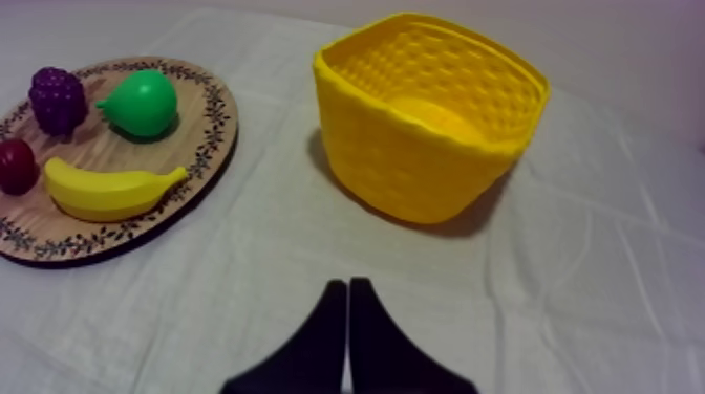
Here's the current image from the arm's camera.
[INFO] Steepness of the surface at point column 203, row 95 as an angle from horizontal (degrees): 8
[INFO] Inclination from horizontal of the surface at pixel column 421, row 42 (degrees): 84
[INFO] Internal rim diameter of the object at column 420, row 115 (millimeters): 209
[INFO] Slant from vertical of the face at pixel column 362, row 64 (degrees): 12
